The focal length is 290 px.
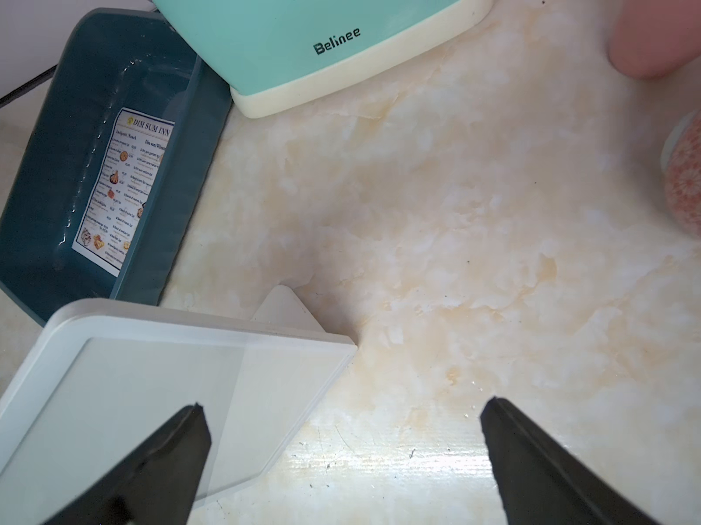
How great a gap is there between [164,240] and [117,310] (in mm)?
250

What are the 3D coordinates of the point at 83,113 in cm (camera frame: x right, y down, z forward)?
(-37.9, -19.8, 40.6)

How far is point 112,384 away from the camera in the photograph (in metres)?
0.133

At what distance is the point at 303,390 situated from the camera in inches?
10.09

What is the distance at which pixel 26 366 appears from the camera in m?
0.108

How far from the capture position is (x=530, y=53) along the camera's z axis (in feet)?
0.884

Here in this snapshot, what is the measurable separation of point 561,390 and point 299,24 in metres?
0.353

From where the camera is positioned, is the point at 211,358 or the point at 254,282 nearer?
the point at 211,358

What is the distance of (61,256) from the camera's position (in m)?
0.415

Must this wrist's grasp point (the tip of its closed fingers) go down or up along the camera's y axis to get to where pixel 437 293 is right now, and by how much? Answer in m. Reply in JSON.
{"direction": "up", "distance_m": 0.022}

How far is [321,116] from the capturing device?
33.0cm

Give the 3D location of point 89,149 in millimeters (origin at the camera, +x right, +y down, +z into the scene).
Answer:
(-385, -156, 423)

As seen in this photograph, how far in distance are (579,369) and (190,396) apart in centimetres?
27.9

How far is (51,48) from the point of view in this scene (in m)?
0.501

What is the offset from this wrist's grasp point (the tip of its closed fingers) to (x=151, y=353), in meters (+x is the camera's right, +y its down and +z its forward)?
(-0.090, -0.009, 0.038)

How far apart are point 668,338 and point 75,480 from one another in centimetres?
38.4

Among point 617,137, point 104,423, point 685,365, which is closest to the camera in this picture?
point 104,423

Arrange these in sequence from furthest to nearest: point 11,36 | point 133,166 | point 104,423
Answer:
point 11,36, point 133,166, point 104,423

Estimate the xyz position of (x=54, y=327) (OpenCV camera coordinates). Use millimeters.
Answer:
(-108, 22, 106)

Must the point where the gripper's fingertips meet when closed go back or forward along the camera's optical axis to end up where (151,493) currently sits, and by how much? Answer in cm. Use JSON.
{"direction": "back", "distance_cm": 2.9}

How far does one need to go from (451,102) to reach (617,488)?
323 mm

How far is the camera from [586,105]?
252 millimetres

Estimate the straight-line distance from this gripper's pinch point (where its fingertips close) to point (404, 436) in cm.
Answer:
20.6

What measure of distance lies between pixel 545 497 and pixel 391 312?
21.1 centimetres

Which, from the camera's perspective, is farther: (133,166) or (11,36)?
(11,36)

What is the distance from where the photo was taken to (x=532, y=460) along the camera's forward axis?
77 mm

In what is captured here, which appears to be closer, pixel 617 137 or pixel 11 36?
pixel 617 137
